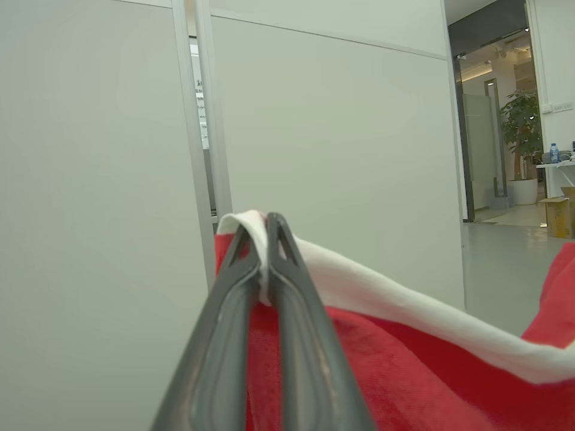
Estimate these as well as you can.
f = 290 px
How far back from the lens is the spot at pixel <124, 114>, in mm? 540 mm.
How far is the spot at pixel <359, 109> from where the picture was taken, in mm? 905 mm.
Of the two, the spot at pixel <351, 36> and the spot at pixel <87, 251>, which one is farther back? The spot at pixel <351, 36>.
